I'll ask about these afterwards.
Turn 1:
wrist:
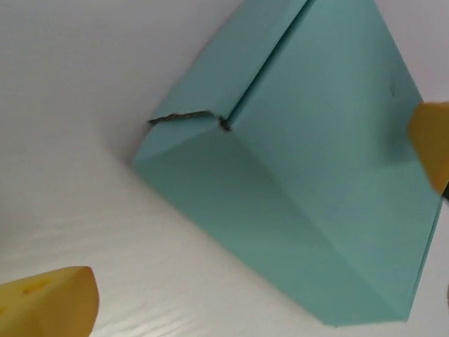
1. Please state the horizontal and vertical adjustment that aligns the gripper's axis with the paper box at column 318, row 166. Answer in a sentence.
Jog 0.6 inches to the right and 0.3 inches up.
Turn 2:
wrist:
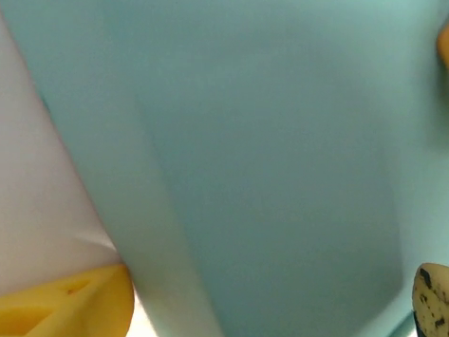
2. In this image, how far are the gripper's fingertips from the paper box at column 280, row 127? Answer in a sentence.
It measures 1.7 inches.
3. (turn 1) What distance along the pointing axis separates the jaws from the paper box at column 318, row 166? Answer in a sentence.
I'd say 1.8 inches.
